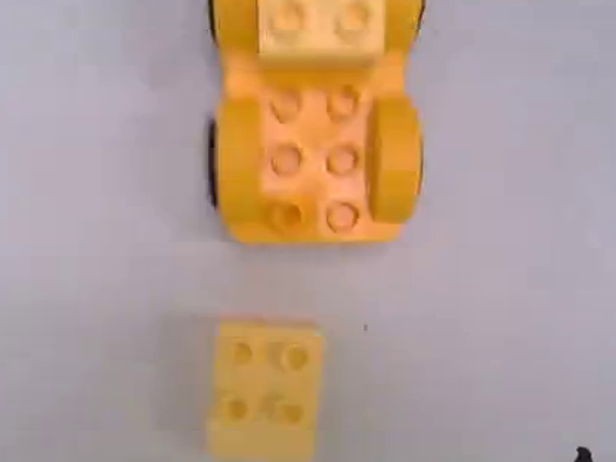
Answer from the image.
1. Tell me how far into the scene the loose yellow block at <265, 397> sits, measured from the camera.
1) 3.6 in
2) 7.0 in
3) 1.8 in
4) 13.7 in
2)
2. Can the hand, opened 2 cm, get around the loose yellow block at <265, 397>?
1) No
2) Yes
1)
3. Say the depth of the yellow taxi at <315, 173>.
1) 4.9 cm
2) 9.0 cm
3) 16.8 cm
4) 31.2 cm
3)
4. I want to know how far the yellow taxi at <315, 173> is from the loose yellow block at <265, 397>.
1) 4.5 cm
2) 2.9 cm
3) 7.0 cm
3)
